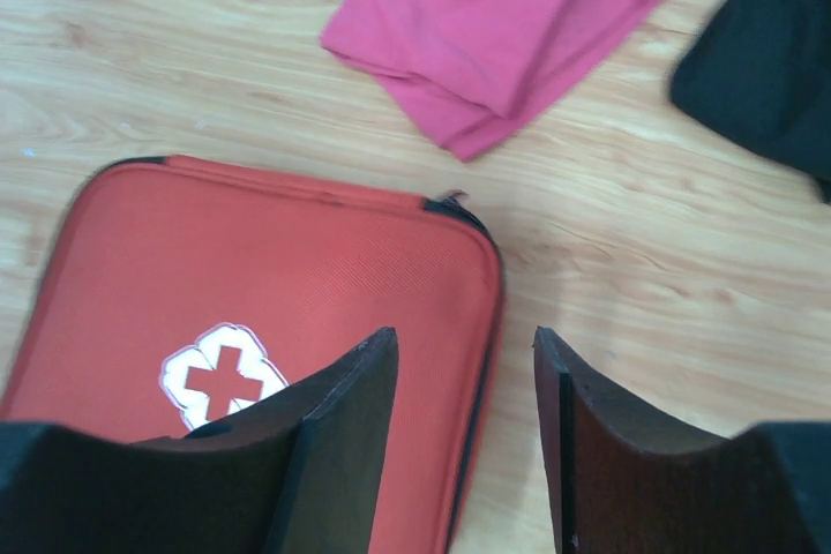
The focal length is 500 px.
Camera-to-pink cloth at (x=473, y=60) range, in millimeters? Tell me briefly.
It's 350 mm away.
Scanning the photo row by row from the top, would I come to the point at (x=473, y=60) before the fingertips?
Yes.
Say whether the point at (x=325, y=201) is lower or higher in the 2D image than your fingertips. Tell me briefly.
In the 2D image, the point at (x=325, y=201) appears higher than the fingertips.
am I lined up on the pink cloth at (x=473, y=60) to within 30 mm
no
